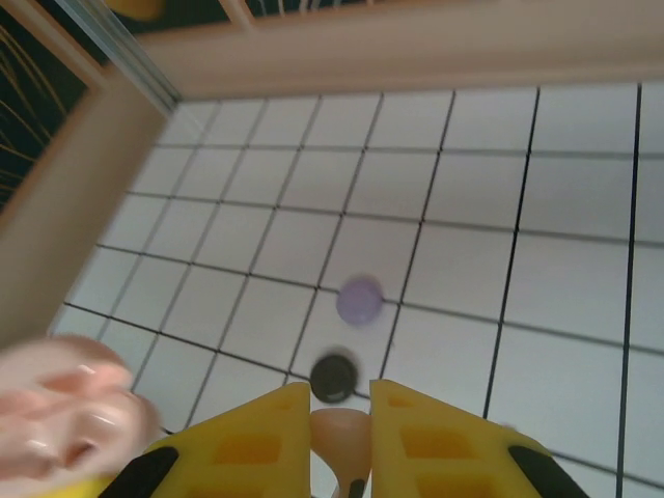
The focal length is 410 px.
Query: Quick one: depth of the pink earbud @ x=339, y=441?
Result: 0.090 m
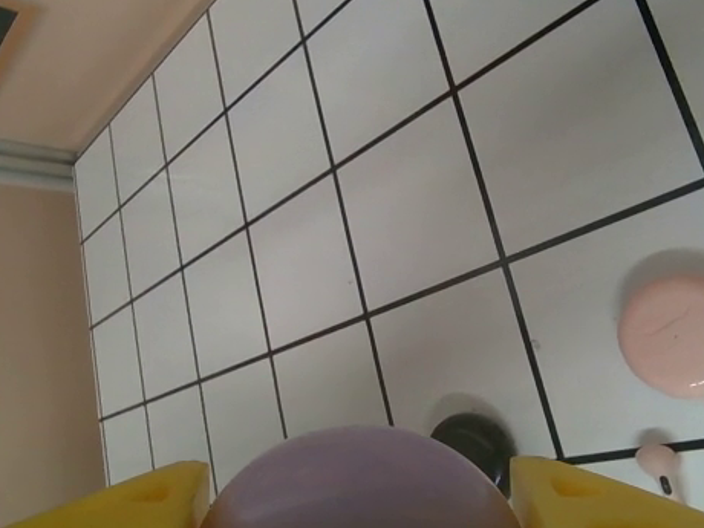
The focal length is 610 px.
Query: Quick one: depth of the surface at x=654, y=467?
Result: 0.247 m
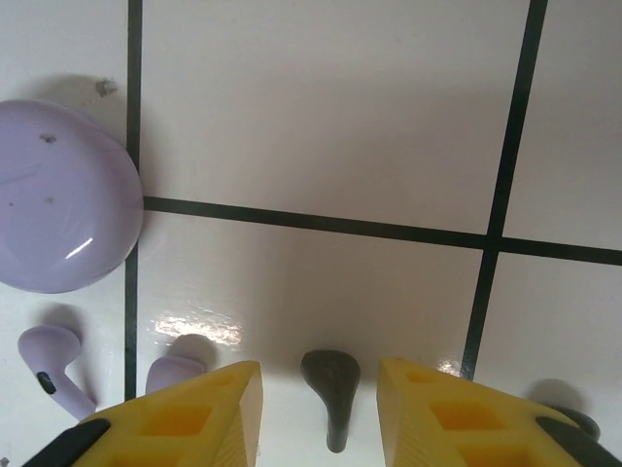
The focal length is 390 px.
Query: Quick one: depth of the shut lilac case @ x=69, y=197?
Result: 0.090 m
